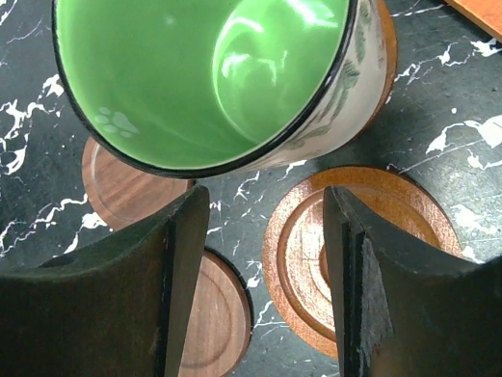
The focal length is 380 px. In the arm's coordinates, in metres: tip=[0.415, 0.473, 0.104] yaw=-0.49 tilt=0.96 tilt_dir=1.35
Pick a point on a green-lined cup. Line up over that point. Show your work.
Green-lined cup: at (220, 39)
Going straight down, the gripper lands at: (310, 182)
Error right in the picture ≈ -0.039 m
Error up in the picture ≈ 0.075 m
Picture right, in the arm's axes = (cos(yaw), sin(yaw)) = (cos(-0.49), sin(-0.49)) = (0.882, -0.471)
Picture up, in the arm's axes = (-sin(yaw), cos(yaw)) = (0.471, 0.882)
Move = error right * picture right + error up * picture up = -0.039 * (0.882, -0.471) + 0.075 * (0.471, 0.882) = (0.001, 0.085) m
Target = tip + move = (0.415, 0.473) + (0.001, 0.085) = (0.416, 0.558) m
Distance to move = sqrt(0.001^2 + 0.085^2) = 0.085 m
Lined up already (within 0.02 m)? 0.085 >= 0.02, so no
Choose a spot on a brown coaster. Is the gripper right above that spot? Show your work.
Brown coaster: at (292, 252)
Going straight down, the gripper lands at: (310, 182)
Error right in the picture ≈ -0.012 m
Error up in the picture ≈ -0.041 m
Picture right, in the arm's axes = (cos(yaw), sin(yaw)) = (cos(-0.49), sin(-0.49)) = (0.882, -0.471)
Picture up, in the arm's axes = (-sin(yaw), cos(yaw)) = (0.471, 0.882)
Move = error right * picture right + error up * picture up = -0.012 * (0.882, -0.471) + (-0.041) * (0.471, 0.882) = (-0.030, -0.031) m
Target = tip + move = (0.415, 0.473) + (-0.030, -0.031) = (0.385, 0.442) m
Distance to move = sqrt((-0.030)^2 + (-0.031)^2) = 0.043 m
Lined up (within 0.02 m)? 0.043 >= 0.02, so no
